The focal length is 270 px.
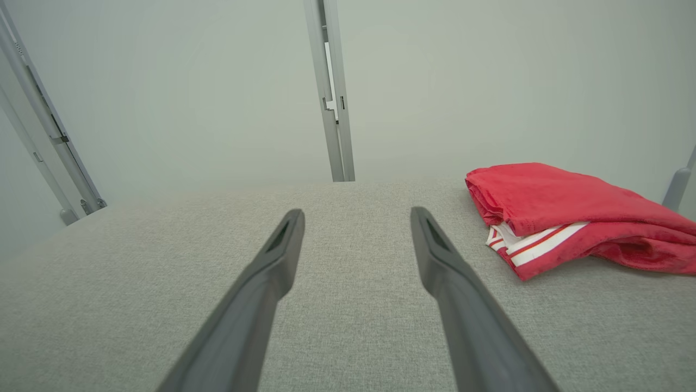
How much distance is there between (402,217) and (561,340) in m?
0.216

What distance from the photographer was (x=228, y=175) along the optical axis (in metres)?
0.943

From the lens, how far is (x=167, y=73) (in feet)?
2.680

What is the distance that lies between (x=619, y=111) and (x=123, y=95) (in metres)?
1.493

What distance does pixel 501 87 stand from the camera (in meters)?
0.690

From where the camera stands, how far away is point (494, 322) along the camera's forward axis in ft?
0.203

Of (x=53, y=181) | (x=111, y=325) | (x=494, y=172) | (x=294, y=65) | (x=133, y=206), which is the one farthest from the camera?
(x=53, y=181)

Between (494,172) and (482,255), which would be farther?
(494,172)

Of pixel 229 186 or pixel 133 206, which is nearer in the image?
pixel 133 206

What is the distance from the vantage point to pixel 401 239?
334 millimetres

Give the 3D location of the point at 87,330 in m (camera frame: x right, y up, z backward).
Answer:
(-0.281, -0.146, -0.271)

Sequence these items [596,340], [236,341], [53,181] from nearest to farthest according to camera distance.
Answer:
[236,341], [596,340], [53,181]

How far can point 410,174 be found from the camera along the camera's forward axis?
83.0 cm

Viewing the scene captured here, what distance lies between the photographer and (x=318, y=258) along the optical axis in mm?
319

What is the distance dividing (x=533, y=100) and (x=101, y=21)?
4.228 ft

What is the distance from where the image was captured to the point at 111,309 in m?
0.291

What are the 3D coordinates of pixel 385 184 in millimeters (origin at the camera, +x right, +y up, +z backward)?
(70, 18, -497)

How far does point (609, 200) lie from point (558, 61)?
1.838ft

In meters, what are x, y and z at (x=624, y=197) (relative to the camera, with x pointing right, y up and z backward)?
(0.310, -0.003, -0.287)

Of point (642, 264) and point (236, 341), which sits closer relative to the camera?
point (236, 341)

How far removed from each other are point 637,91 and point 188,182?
1393 mm

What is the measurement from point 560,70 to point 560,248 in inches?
25.17

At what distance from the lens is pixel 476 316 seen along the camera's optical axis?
64 millimetres
